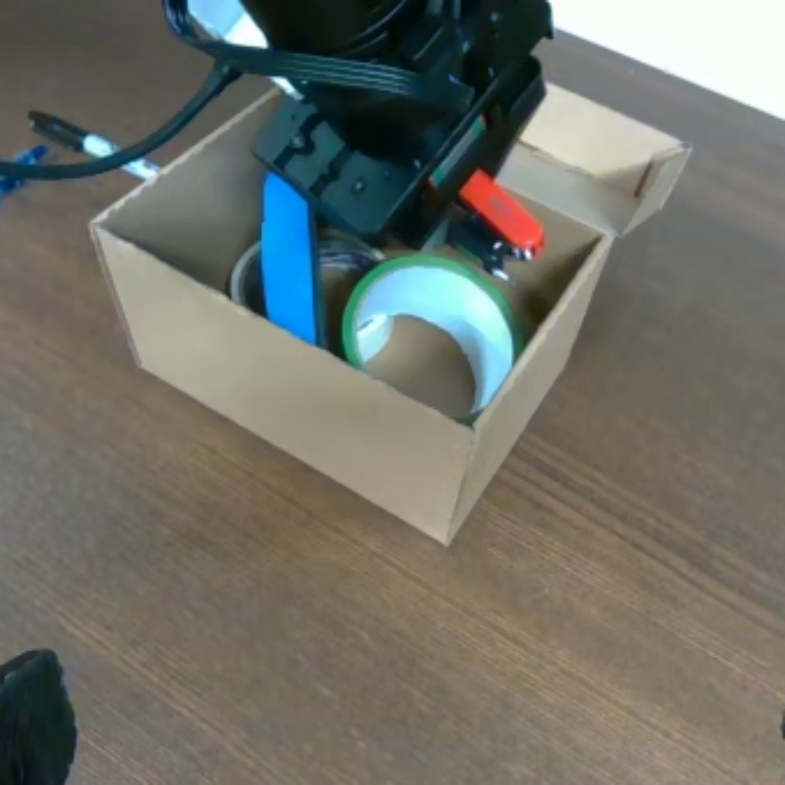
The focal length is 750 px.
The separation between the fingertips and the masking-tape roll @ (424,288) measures 295mm.
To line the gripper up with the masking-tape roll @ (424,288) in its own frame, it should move 7mm to the left and 27mm down.
